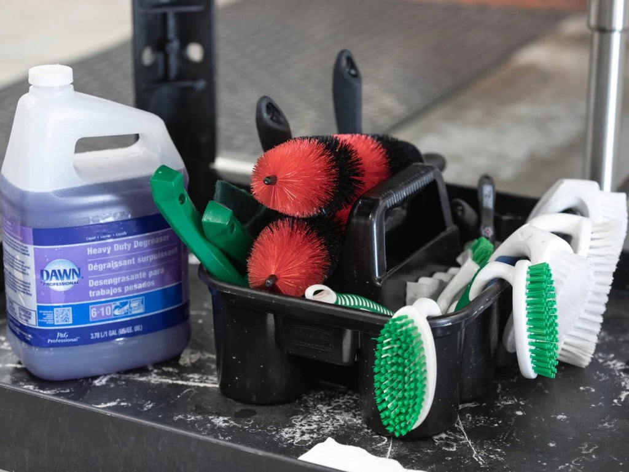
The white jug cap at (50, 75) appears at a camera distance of 1.37 m.
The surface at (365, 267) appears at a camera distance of 1.38 m.
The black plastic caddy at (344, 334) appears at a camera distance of 1.33 m.
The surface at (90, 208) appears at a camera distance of 1.41 m.
